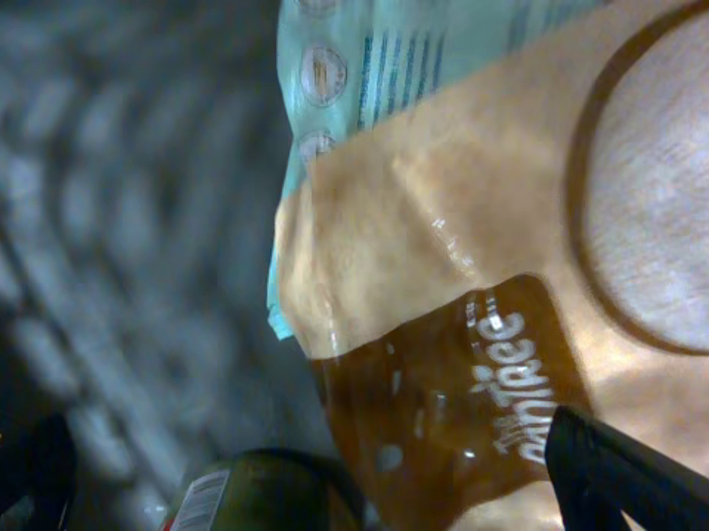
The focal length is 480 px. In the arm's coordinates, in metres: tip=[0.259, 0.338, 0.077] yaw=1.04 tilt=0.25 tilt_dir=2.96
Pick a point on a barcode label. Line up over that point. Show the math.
Barcode label: pixel (204, 493)
Where the gripper would land: (319, 375)
Gap right in the image ≈ -0.037 m
Gap up in the image ≈ -0.050 m
Image right, in the arm's axes = (cos(yaw), sin(yaw)) = (cos(1.04), sin(1.04)) = (0.506, 0.862)
Image up, in the arm's axes = (-sin(yaw), cos(yaw)) = (-0.862, 0.506)
Move = gap right × image right + gap up × image up = -0.037 × (0.506, 0.862) + (-0.050) × (-0.862, 0.506) = (0.024, -0.057) m
Goal = tip + move = (0.259, 0.338) + (0.024, -0.057) = (0.283, 0.281) m
Distance to move = √(0.024² + (-0.057)²) = 0.062 m
Lined up to begin with (within 0.02 m)? 0.062 ≥ 0.02, so no
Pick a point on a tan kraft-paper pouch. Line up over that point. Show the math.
Tan kraft-paper pouch: pixel (529, 241)
Where the gripper would land: (319, 375)
Gap right in the image ≈ 0.046 m
Gap up in the image ≈ 0.035 m
Image right, in the arm's axes = (cos(yaw), sin(yaw)) = (cos(1.04), sin(1.04)) = (0.506, 0.862)
Image up, in the arm's axes = (-sin(yaw), cos(yaw)) = (-0.862, 0.506)
Move = gap right × image right + gap up × image up = 0.046 × (0.506, 0.862) + 0.035 × (-0.862, 0.506) = (-0.007, 0.057) m
Goal = tip + move = (0.259, 0.338) + (-0.007, 0.057) = (0.252, 0.395) m
Distance to move = √((-0.007)² + 0.057²) = 0.057 m
Lined up to begin with (within 0.02 m)? 0.057 ≥ 0.02, so no
